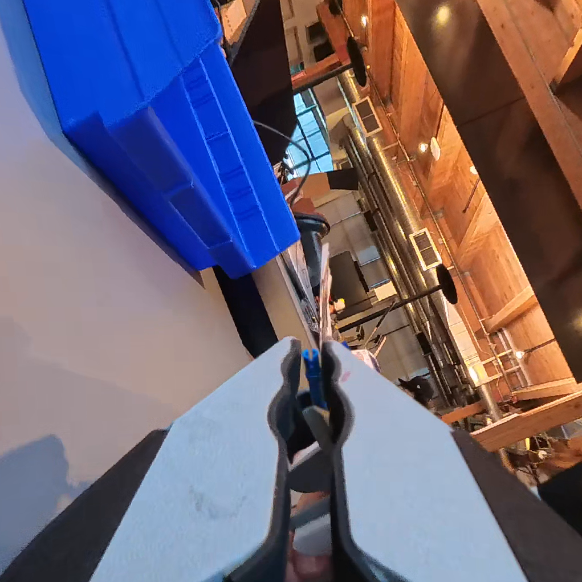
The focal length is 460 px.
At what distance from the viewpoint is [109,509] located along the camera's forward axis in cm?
7.3

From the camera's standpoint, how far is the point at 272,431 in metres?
0.091

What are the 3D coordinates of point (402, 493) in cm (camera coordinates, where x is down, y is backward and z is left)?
(3.6, -7.4, -1.9)

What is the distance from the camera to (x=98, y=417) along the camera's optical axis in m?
0.173

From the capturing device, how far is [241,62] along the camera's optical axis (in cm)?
83.5

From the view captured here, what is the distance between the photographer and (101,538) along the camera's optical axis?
0.220ft

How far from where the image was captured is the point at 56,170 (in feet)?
0.823

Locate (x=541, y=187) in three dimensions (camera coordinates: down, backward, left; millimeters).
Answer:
(-782, -3983, -2074)

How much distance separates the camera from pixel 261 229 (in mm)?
460

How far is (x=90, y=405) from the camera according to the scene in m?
0.173

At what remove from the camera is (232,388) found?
4.17 inches

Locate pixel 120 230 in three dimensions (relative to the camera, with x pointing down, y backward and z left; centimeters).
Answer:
(-3.1, -30.0, 10.4)
